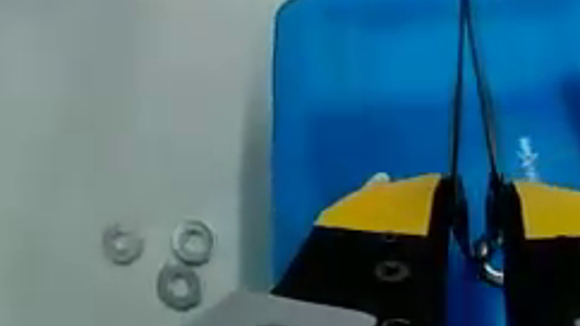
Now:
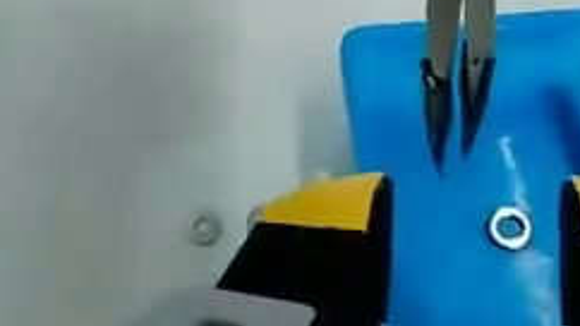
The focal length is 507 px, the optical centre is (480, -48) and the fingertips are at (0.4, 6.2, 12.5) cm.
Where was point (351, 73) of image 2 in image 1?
[286, 41]
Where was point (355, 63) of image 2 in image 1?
[303, 32]
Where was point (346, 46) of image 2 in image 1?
[290, 11]
